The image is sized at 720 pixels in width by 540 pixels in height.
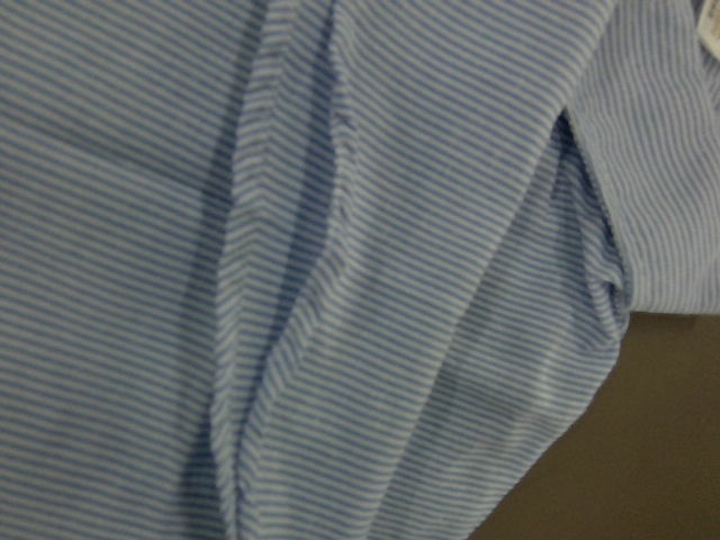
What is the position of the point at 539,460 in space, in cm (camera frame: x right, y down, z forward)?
(6.0, 6.4, 17.4)

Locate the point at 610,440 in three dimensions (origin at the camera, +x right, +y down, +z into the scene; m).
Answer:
(0.086, 0.060, 0.180)

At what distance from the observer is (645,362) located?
17.9cm

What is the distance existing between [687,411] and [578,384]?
50mm

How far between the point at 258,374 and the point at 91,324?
4.3cm

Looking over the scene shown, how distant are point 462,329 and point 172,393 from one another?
8.5cm

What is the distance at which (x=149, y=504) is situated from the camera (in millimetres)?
135

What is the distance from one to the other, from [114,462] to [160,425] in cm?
1.4

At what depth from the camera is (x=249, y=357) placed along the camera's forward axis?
0.462 feet

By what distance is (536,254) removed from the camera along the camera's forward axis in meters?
0.162

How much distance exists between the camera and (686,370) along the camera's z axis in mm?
183

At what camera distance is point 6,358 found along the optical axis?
12.2 centimetres

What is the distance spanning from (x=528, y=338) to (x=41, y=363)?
0.445ft

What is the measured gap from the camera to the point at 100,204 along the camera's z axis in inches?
5.05

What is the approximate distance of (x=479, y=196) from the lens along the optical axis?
0.149 meters

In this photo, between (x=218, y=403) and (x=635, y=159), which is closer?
(x=218, y=403)

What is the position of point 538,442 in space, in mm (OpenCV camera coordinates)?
(58, 58, 172)

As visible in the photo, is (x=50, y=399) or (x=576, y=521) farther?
(x=576, y=521)

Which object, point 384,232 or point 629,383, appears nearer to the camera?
point 384,232

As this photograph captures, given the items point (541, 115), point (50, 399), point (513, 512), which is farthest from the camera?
point (513, 512)

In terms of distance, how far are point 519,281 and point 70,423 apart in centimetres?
13.0

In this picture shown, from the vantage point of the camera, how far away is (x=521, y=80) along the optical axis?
0.148 m

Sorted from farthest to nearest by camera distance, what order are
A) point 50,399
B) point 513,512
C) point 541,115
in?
point 513,512, point 541,115, point 50,399
